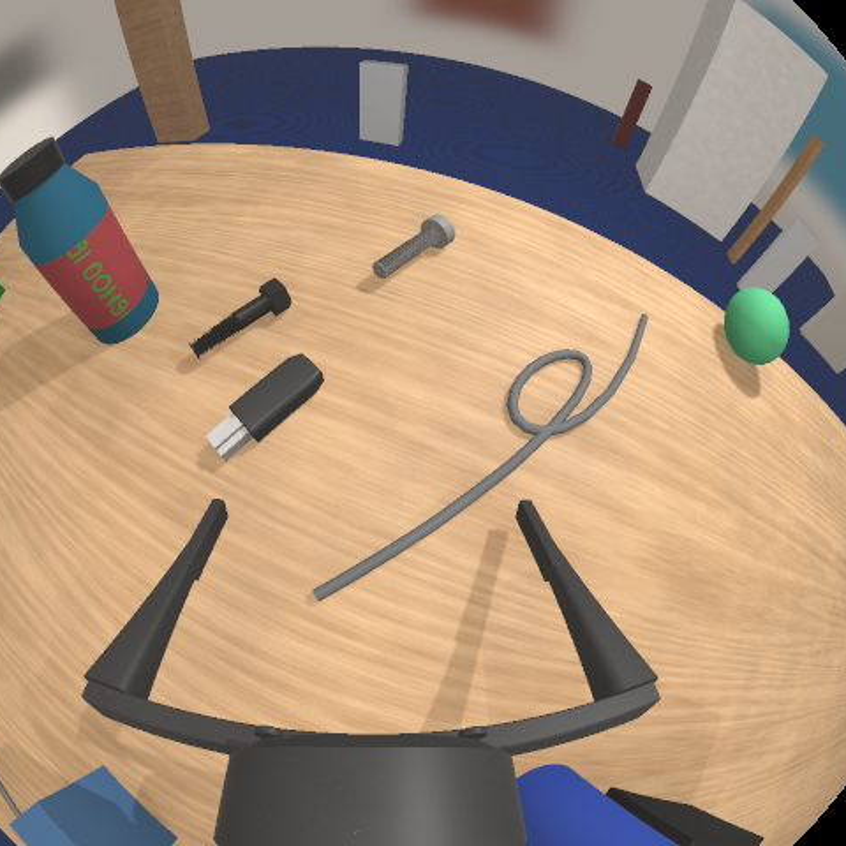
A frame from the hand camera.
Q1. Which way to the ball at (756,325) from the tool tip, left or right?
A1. Right.

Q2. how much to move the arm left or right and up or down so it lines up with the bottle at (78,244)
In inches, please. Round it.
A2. Left by 5 in; up by 4 in.

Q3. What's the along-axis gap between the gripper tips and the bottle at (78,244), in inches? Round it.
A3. 1 in.

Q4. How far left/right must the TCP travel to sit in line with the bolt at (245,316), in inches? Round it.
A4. Left by 2 in.

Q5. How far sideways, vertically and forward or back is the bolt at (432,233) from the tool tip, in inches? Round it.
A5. Right by 1 in; up by 4 in; forward by 4 in.

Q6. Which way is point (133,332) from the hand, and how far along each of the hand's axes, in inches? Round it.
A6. Left by 5 in; up by 2 in; forward by 3 in.

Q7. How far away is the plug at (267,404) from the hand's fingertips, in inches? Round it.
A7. 2 in.

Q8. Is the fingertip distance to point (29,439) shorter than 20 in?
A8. Yes.

